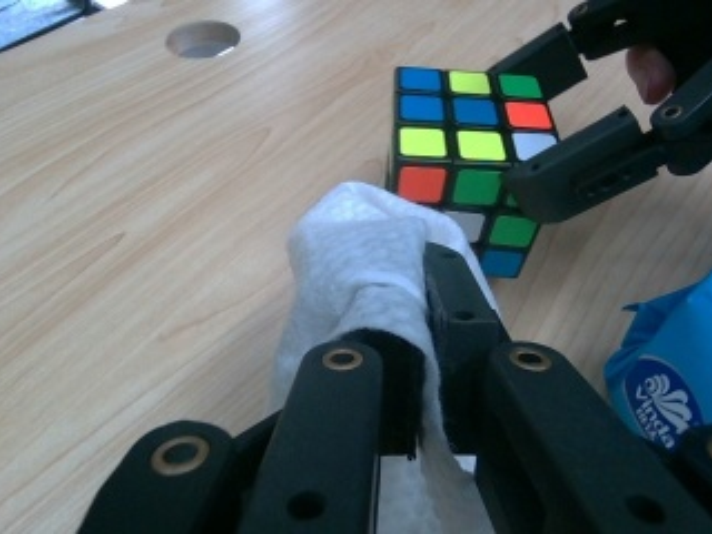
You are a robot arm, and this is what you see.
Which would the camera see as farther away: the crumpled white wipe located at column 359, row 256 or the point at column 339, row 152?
the point at column 339, row 152
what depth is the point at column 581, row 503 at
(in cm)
~4.5 cm
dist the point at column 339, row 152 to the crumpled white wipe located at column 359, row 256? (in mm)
~174 mm
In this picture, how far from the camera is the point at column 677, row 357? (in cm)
~13.6 cm
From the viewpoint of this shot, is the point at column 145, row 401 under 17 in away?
yes
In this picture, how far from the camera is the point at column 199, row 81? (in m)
~0.298 m
